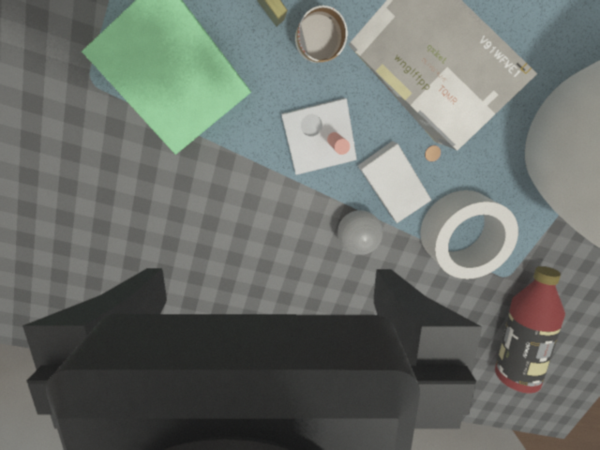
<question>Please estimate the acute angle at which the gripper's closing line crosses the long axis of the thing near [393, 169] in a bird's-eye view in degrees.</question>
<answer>54</answer>
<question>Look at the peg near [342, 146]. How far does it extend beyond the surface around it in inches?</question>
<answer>2.0</answer>
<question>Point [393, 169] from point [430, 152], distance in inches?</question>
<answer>2.3</answer>
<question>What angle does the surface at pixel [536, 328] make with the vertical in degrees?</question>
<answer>56</answer>
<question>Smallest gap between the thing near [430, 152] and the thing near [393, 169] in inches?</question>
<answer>0.9</answer>
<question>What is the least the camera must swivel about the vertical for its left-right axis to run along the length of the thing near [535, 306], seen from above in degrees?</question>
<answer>89</answer>
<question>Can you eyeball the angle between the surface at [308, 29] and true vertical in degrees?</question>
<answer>90</answer>
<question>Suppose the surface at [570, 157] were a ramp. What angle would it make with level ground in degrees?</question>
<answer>82</answer>
